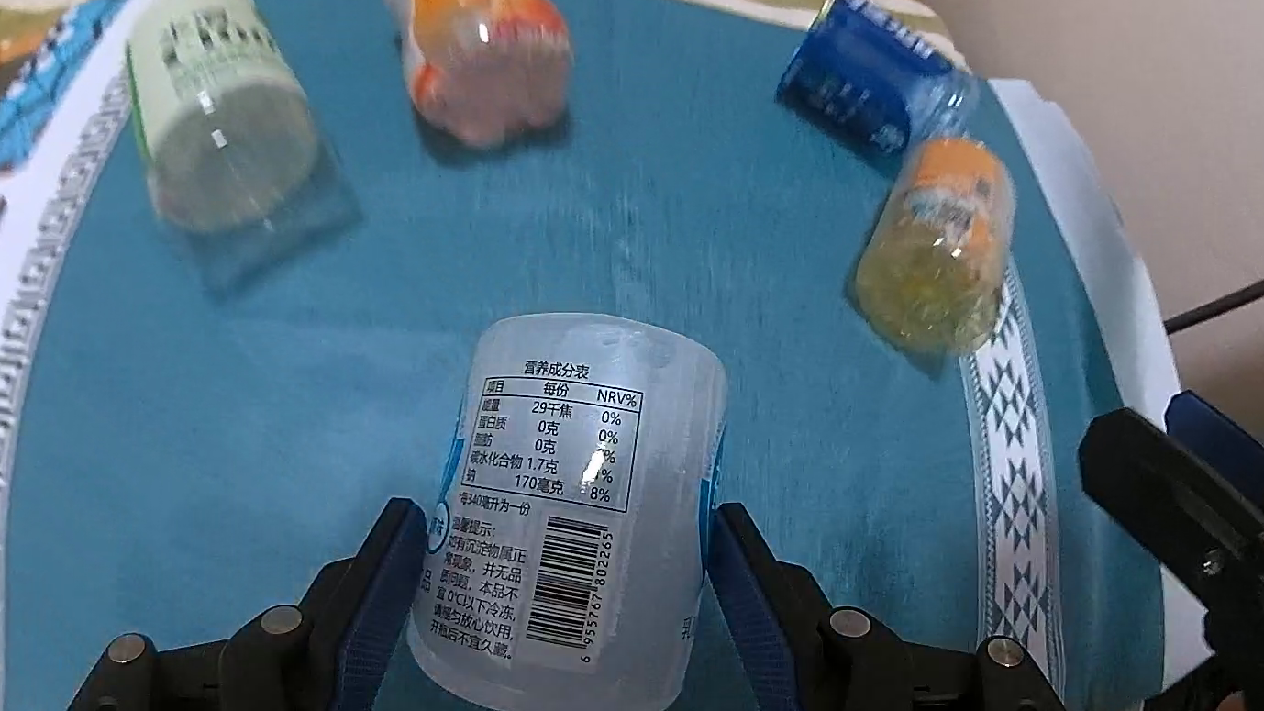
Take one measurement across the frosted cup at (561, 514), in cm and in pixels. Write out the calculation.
Actual span ~ 4.8 cm
Edges: (443, 491), (704, 543)
Apparent span = sqrt((704 - 443)**2 + (543 - 491)**2) = 266 px
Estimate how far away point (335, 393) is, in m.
0.165
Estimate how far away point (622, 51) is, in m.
0.233
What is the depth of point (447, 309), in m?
0.180
